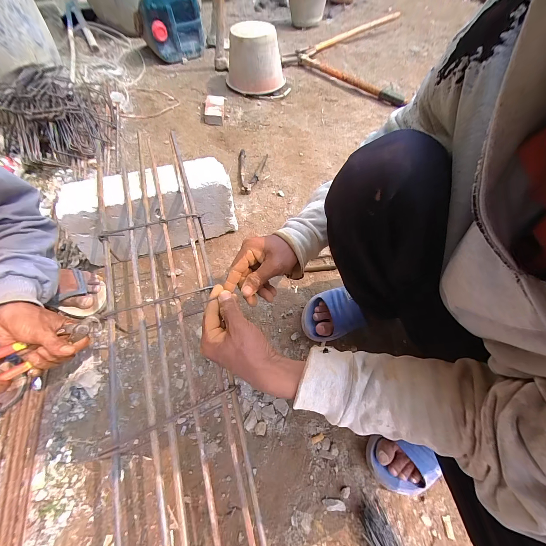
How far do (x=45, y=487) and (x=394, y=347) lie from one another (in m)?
0.75

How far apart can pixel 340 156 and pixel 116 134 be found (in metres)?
0.91

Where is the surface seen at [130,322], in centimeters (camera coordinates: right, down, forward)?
(-34.7, 12.0, 57.2)

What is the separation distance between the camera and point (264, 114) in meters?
1.05

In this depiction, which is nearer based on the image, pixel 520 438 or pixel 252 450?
pixel 520 438

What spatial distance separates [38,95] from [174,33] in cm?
68.0

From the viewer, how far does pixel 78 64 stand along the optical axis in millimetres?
1155

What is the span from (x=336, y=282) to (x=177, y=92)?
3.686ft

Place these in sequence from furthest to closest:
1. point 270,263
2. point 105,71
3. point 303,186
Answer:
1. point 105,71
2. point 303,186
3. point 270,263

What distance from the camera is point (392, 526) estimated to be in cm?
41.3

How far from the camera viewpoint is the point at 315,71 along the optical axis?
128.1 cm

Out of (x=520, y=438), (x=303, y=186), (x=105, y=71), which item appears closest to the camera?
(x=520, y=438)

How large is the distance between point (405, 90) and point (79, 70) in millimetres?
1643

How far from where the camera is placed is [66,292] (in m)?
0.56

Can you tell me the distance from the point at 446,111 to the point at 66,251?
915mm

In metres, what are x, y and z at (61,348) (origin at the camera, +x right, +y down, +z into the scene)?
(-0.309, 0.109, 0.344)

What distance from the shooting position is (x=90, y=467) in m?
0.45

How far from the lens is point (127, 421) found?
18.90 inches

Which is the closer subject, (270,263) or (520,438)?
(520,438)

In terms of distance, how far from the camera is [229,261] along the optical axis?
0.68 metres

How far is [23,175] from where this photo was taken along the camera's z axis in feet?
2.71

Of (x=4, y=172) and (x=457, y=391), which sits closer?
(x=457, y=391)

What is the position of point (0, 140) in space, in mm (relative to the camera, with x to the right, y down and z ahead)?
(-985, -478, 853)
